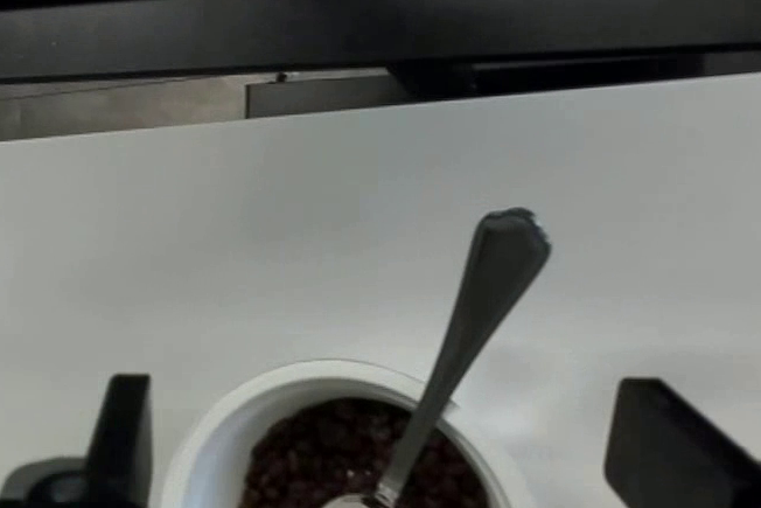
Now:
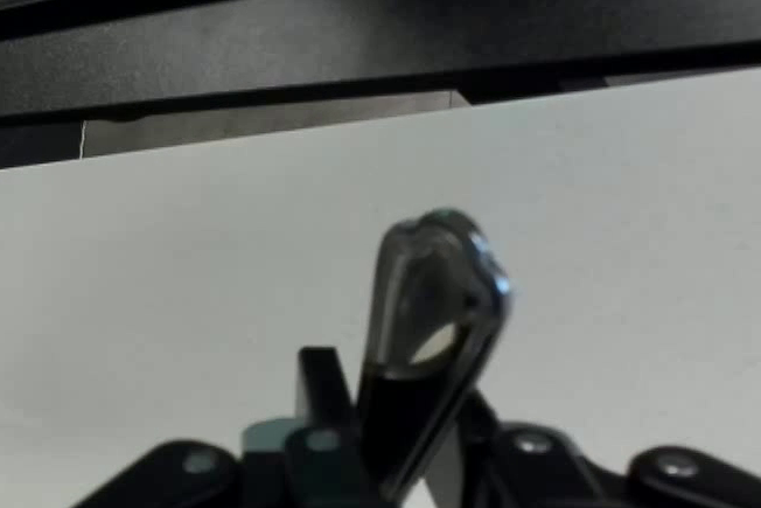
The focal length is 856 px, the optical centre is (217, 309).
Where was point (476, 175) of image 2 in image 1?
[450, 145]
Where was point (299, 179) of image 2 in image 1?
[327, 146]
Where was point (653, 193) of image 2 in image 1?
[555, 156]
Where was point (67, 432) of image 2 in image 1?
[162, 330]
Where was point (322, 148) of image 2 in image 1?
[342, 126]
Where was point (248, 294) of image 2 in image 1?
[297, 225]
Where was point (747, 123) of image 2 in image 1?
[604, 117]
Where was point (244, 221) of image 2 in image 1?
[288, 175]
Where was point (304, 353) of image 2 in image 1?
moved
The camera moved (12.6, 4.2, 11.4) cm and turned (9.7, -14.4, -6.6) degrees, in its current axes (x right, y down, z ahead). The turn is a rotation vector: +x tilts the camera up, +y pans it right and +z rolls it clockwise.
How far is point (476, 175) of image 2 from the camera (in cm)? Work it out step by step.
Match in image 1: (450, 145)
Lens distortion: small
Corrected for the turn = (450, 145) rotated by (-9.7, 14.4, 6.6) degrees = (709, 326)
Shift in x = 709 - 476 = 233 px
Pixels from centre = 709 - 217 = 492 px
Depth = (focal length * move right - pixels from centre * move ahead) / shift = (856 * 12.6 - 492 * 11.4) / 233 = (10785.6 - 5608.8) / 233 = 5176.8 / 233 = 22.2 cm
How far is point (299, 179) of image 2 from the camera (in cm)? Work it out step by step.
Match in image 1: (327, 146)
Lens distortion: small
Corrected for the turn = (327, 146) rotated by (-9.7, 14.4, 6.6) degrees = (565, 314)
Shift in x = 565 - 299 = 266 px
Pixels from centre = 565 - 217 = 348 px
Depth = (focal length * move right - pixels from centre * move ahead) / shift = (856 * 12.6 - 348 * 11.4) / 266 = (10785.6 - 3967.2) / 266 = 6818.4 / 266 = 25.6 cm
